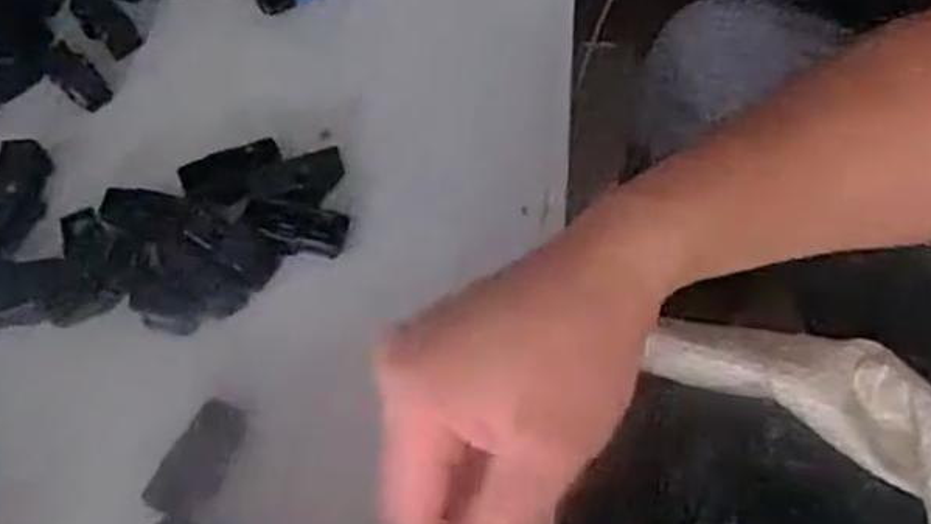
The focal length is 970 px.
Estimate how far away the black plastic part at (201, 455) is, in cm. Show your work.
Edges: (233, 403), (165, 514)
True span ≈ 5.1 cm
Span in pixels = sqrt((233 - 165)^2 + (514 - 403)^2) = 130 px
Distance = focal length * true span / span in pixels = 970 * 5.1 / 130 = 38.1 cm
